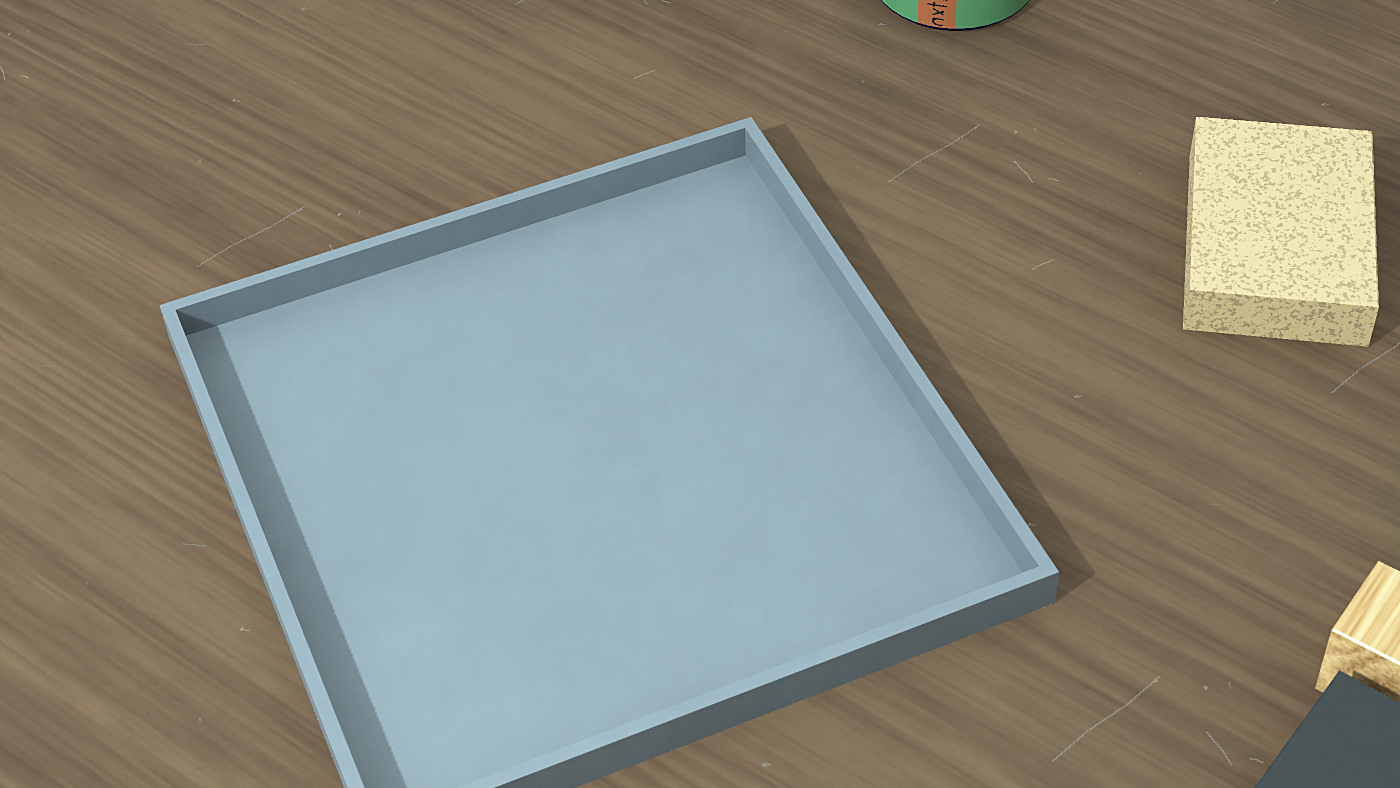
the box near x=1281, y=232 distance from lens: 105.8 cm
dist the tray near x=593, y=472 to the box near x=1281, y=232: 32.7 cm
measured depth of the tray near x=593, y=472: 101.1 cm
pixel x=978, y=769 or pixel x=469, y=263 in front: pixel x=978, y=769
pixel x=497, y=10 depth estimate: 122.2 cm
